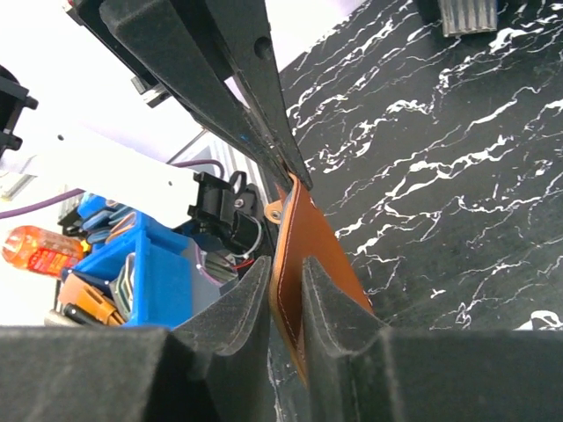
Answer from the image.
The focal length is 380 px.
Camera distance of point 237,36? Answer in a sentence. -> The z-distance from the camera to point 237,36 is 14.7 centimeters.
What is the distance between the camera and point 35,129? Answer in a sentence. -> The z-distance from the camera to point 35,129 is 36.6 centimeters.
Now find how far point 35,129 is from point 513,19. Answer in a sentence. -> Point 513,19 and point 35,129 sit about 56.2 centimeters from each other.
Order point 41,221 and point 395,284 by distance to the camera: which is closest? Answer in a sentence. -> Of point 41,221 and point 395,284, the lower depth value goes to point 395,284.
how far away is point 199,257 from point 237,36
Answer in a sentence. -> The segment joining point 237,36 and point 199,257 has a length of 53.3 centimeters.
